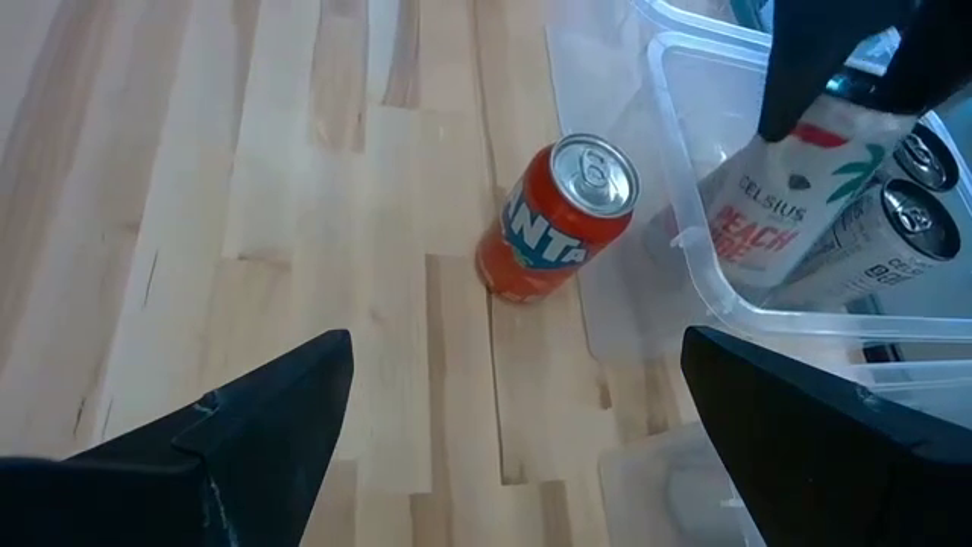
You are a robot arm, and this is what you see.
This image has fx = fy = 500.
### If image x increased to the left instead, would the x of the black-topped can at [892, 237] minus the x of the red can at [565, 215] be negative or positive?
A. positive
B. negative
B

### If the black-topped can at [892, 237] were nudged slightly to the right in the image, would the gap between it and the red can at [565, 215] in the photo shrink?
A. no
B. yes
A

